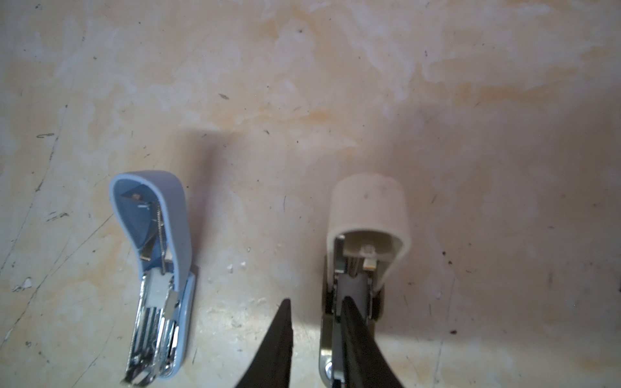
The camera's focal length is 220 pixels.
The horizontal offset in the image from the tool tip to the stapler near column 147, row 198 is 78 millimetres left.
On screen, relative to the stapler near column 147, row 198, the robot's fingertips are lower.
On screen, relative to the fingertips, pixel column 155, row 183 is higher.
